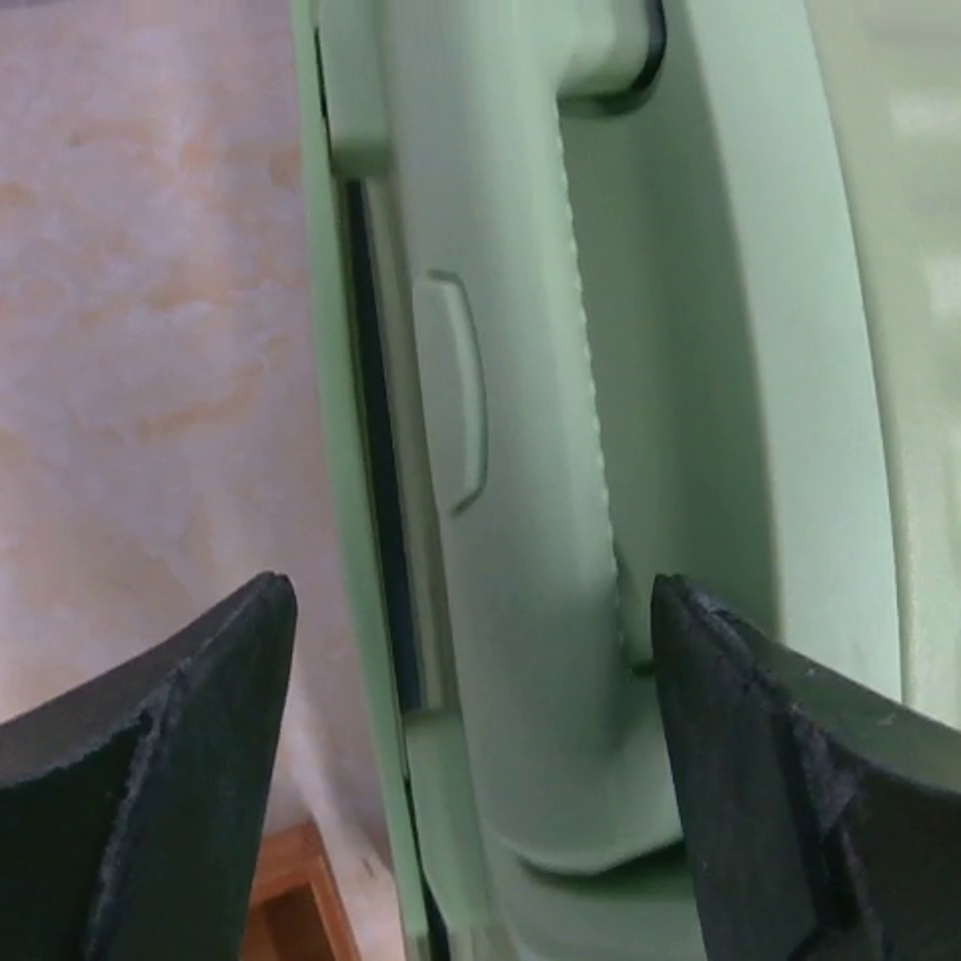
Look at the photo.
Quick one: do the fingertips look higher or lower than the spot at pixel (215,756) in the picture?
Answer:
Higher.
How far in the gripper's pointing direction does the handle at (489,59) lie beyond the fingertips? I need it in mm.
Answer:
Approx. 53 mm.
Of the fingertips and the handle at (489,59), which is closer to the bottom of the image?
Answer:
The fingertips.
